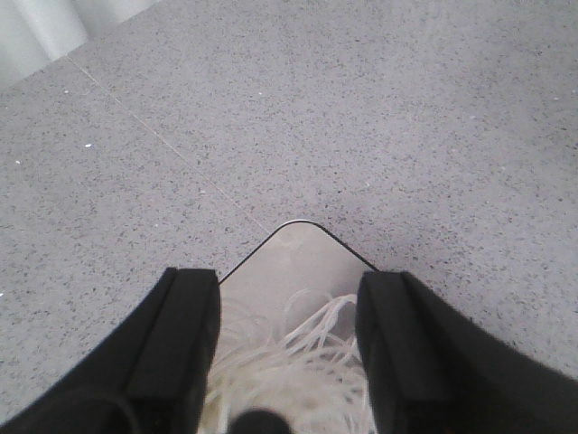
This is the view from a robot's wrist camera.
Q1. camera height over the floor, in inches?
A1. 10.5 inches

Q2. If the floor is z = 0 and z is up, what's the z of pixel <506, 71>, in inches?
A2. 0.0 inches

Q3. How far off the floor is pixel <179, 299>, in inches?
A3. 6.9 inches

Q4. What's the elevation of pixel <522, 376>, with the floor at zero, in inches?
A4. 7.5 inches

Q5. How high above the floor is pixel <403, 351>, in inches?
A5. 7.0 inches

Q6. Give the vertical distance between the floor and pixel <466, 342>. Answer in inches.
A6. 7.3 inches

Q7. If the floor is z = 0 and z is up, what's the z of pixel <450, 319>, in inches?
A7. 7.1 inches

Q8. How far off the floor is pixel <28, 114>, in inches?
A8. 0.0 inches

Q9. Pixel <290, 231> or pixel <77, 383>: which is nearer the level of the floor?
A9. pixel <290, 231>

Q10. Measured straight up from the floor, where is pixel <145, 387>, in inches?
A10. 7.5 inches

